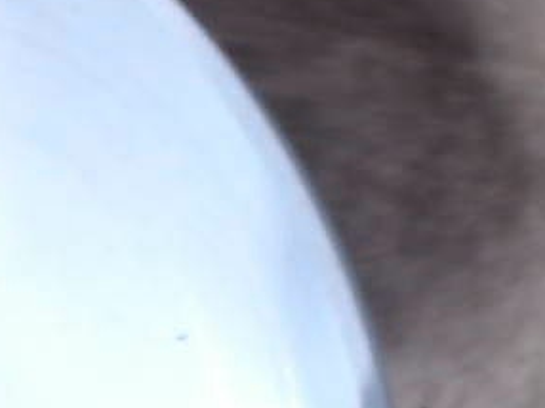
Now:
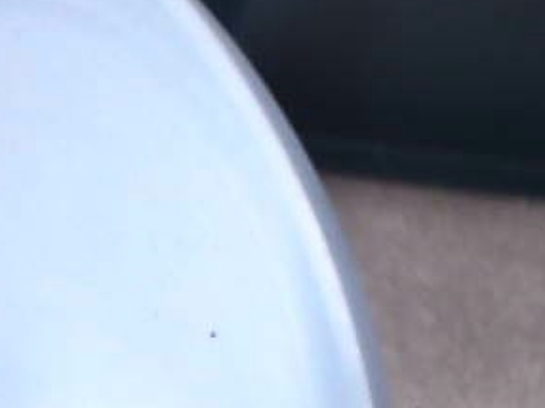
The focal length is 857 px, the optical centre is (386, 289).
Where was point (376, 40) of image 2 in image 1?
out of view
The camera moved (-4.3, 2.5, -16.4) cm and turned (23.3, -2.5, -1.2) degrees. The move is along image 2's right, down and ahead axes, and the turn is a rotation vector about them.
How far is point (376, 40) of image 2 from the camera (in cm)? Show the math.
Same point in image 1: out of view, so can't triangulate
Estimated depth ≈ 32.0 cm
